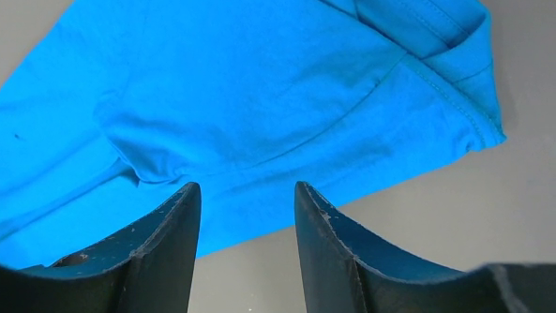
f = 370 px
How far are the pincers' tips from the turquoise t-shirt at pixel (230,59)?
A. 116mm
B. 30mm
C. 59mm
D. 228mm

A

